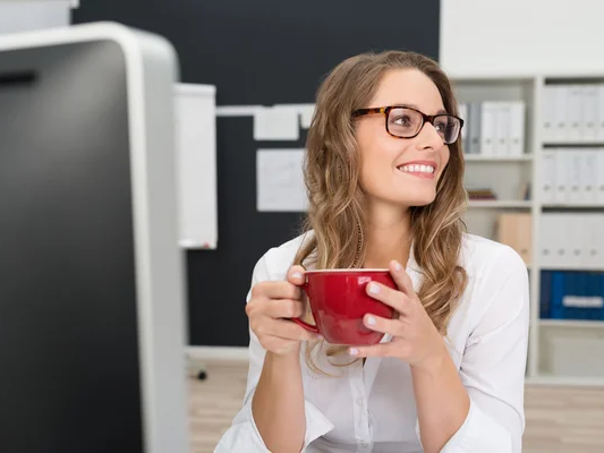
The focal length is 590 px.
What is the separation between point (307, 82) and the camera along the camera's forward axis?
4189 mm

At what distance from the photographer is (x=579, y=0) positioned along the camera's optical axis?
13.1 ft

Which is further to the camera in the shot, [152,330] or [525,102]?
[525,102]

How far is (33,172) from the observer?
344 millimetres

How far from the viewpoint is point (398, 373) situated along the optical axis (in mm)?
1175

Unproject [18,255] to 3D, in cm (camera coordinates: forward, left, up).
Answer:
(35, 17, -2)

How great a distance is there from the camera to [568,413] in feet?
10.7

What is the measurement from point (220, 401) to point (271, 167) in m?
1.67

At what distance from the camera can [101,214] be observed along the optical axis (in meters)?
0.33

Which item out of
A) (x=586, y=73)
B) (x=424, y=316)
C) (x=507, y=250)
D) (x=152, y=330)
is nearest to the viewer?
(x=152, y=330)

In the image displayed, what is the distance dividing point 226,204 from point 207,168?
32 centimetres

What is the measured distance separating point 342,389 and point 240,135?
3.24 meters

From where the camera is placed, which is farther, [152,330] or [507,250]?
[507,250]

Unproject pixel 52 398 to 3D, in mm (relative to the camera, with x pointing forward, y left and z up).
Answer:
(350, 149, -102)

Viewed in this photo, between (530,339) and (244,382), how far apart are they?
186 cm

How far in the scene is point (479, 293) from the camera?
116cm

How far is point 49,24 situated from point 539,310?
392cm

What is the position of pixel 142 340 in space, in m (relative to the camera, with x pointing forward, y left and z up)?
(0.33, 0.09, -0.06)

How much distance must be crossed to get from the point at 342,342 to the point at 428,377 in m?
0.18

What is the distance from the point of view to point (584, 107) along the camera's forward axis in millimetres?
3737

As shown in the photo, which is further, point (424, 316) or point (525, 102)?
point (525, 102)

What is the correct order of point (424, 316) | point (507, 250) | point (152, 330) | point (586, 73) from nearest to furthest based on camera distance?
1. point (152, 330)
2. point (424, 316)
3. point (507, 250)
4. point (586, 73)

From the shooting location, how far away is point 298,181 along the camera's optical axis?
165 inches
